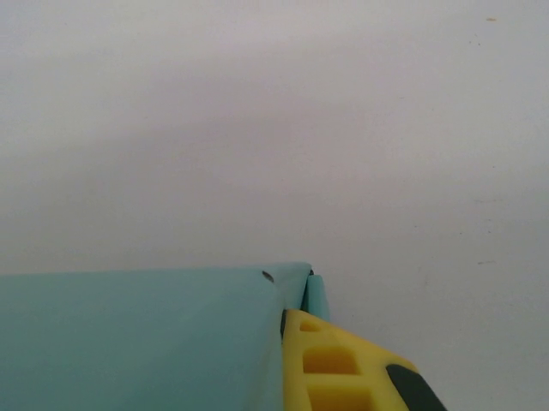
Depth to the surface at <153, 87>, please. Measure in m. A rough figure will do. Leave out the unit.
0.23
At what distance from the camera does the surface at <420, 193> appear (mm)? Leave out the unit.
181
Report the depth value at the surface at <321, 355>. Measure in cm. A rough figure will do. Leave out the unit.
7
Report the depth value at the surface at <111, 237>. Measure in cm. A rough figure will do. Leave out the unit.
20
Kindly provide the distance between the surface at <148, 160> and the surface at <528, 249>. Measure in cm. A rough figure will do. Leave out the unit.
22
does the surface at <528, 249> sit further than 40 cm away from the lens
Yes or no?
no
